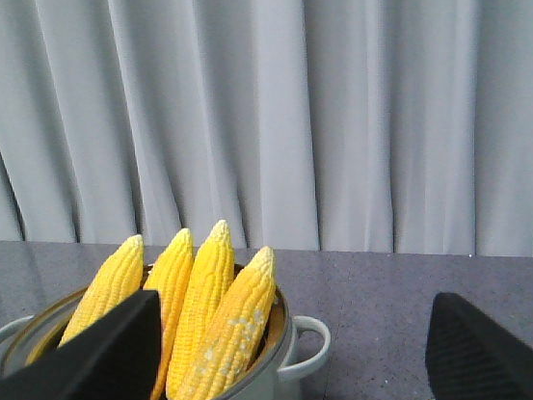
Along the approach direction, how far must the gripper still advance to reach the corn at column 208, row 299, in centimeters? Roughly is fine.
29 centimeters

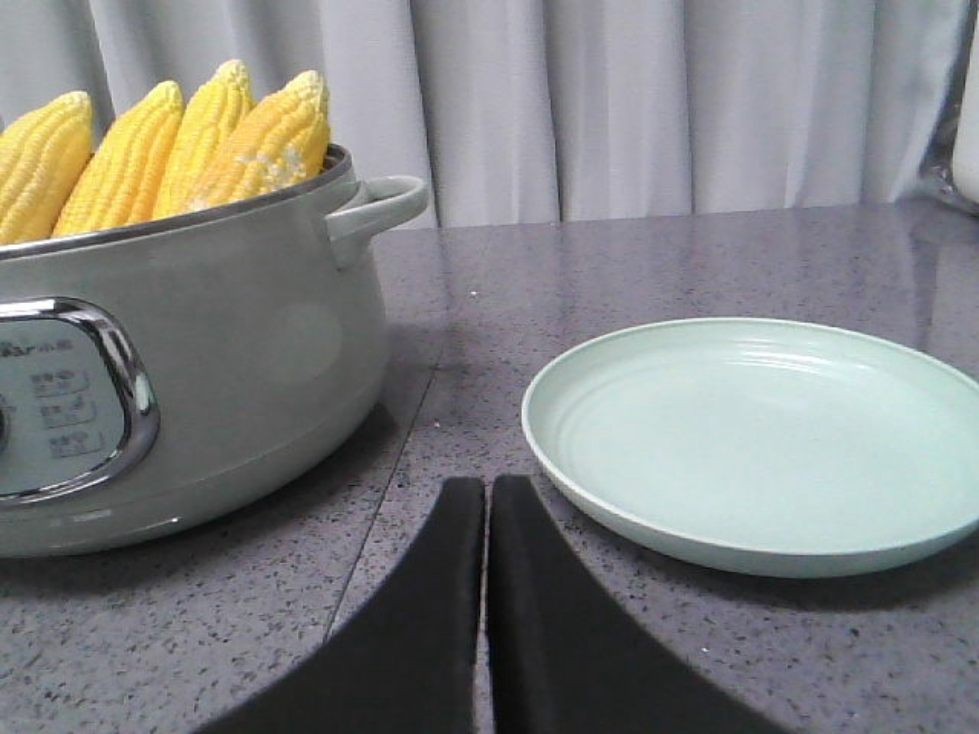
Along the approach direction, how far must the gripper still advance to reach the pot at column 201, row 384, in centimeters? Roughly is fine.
16 centimeters

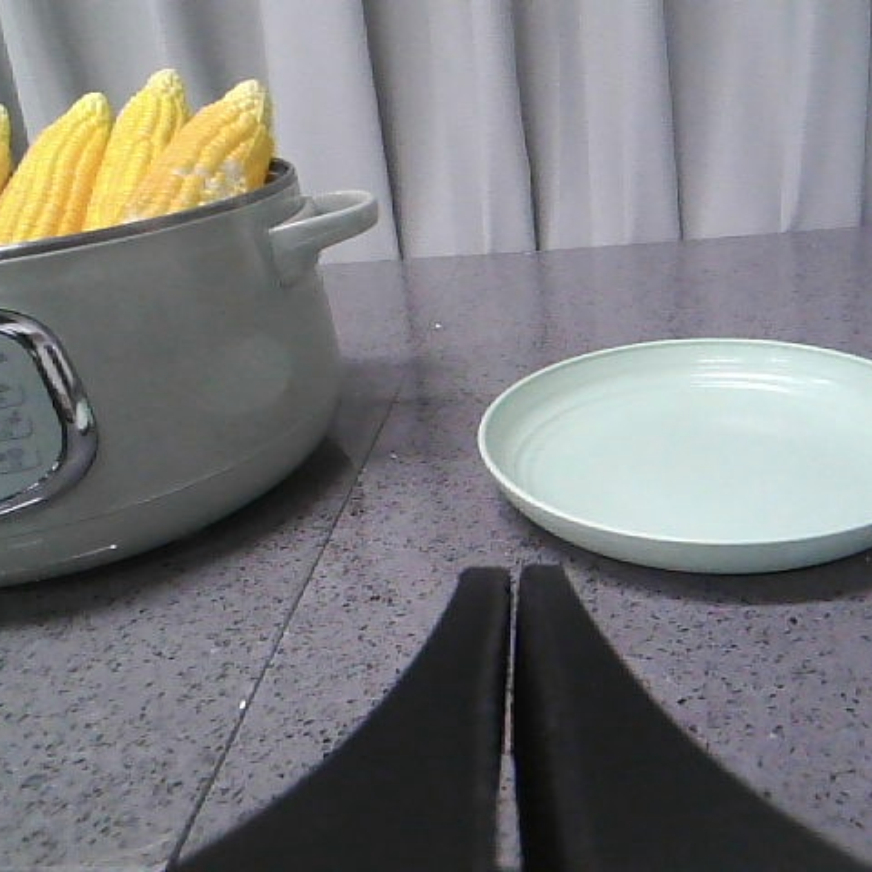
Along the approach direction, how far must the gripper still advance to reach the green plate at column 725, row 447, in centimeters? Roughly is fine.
27 centimeters

